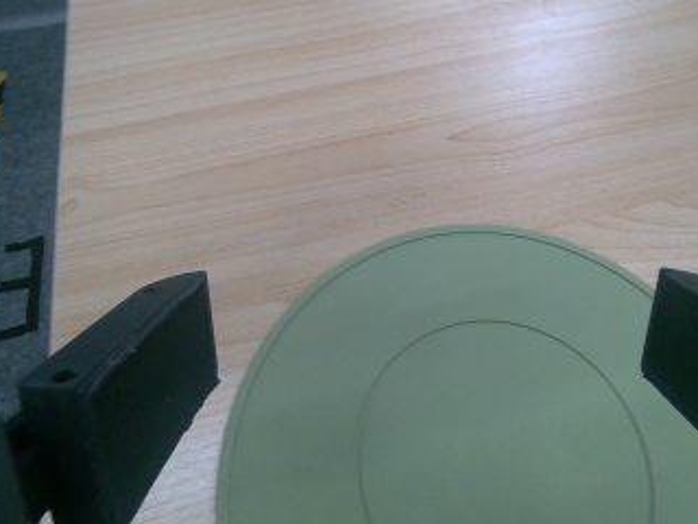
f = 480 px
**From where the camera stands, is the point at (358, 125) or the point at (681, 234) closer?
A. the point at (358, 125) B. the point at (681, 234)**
B

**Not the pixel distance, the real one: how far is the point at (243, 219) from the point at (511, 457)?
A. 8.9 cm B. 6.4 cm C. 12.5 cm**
C

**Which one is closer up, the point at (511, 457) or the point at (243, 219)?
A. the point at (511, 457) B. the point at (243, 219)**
A

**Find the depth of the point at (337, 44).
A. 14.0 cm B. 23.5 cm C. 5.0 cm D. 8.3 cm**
B

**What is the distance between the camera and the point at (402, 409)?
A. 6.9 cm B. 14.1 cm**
B

